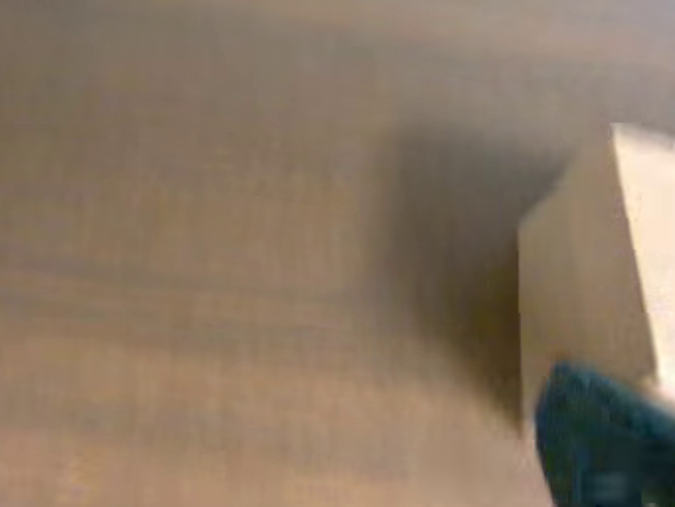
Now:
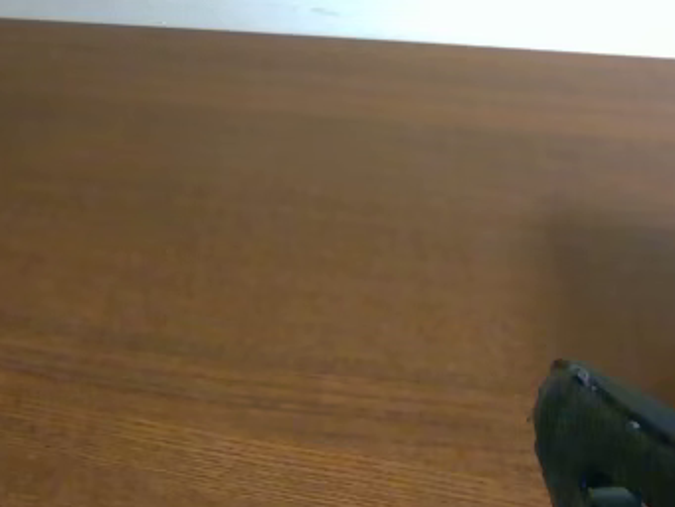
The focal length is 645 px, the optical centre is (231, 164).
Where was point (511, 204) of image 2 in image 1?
[372, 115]
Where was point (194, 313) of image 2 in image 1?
[86, 235]
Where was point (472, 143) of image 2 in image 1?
[346, 44]
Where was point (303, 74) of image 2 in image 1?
out of view
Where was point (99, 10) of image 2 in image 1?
out of view
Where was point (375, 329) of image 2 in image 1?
[244, 246]
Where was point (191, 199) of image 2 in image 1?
[79, 108]
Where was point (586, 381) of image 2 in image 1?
on the gripper
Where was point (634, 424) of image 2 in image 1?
on the gripper
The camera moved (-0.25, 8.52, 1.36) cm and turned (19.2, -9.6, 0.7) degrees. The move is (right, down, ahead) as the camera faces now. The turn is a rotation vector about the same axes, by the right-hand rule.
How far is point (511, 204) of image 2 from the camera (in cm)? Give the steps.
Match in image 1: (372, 115)
Lens distortion: small
Without the rotation = (372, 115) rotated by (-19.2, 9.6, -0.7) degrees = (499, 336)
Shift in y = 336 - 204 = 132 px
Pixels from centre = 336 - 164 = 172 px
Depth = (focal length · move down - pixels from centre · move ahead) / shift = (645 · 8.52 - 172 · 1.36) / 132 = (5495.4 - 233.92) / 132 = 5261.48 / 132 = 39.9 cm
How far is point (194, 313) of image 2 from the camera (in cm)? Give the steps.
Match in image 1: (86, 235)
Lens distortion: small
Without the rotation = (86, 235) rotated by (-19.2, 9.6, -0.7) degrees = (191, 468)
Shift in y = 468 - 313 = 155 px
Pixels from centre = 468 - 164 = 304 px
Depth = (focal length · move down - pixels from centre · move ahead) / shift = (645 · 8.52 - 304 · 1.36) / 155 = (5495.4 - 413.44) / 155 = 5081.96 / 155 = 32.8 cm
